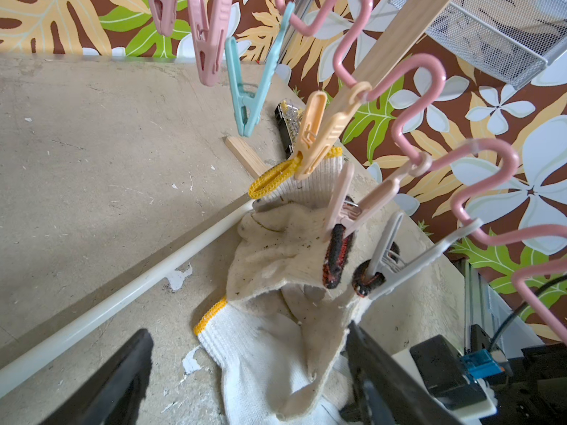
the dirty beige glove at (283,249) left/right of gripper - Right.
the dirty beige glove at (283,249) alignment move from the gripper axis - Right 29 mm, down 51 mm.
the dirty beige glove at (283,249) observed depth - 228 mm.
